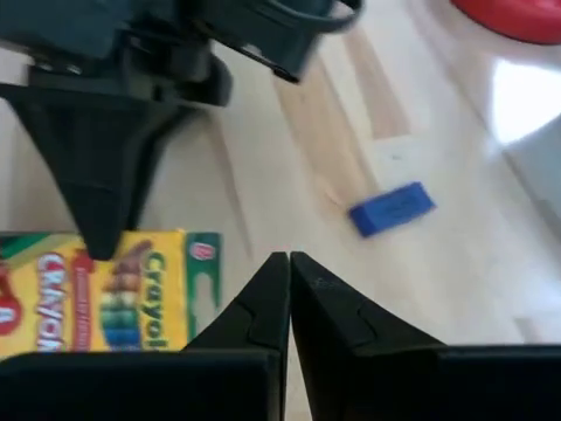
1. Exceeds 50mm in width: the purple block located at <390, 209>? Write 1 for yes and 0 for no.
0
